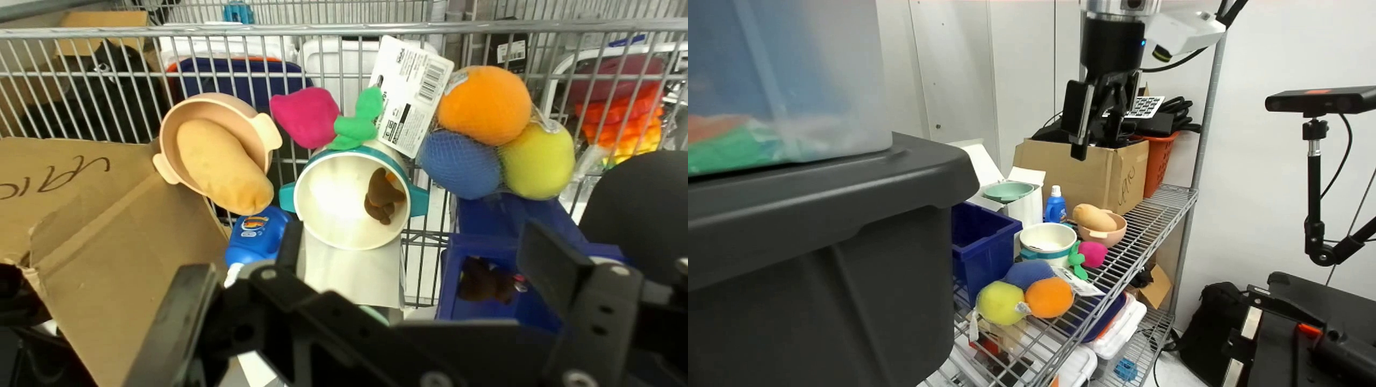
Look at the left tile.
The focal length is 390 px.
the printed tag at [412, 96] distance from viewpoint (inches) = 15.0
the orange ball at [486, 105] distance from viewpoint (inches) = 13.5
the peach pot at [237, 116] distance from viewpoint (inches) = 16.2
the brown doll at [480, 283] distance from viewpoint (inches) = 18.8
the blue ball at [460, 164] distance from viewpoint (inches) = 14.5
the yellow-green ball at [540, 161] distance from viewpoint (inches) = 14.5
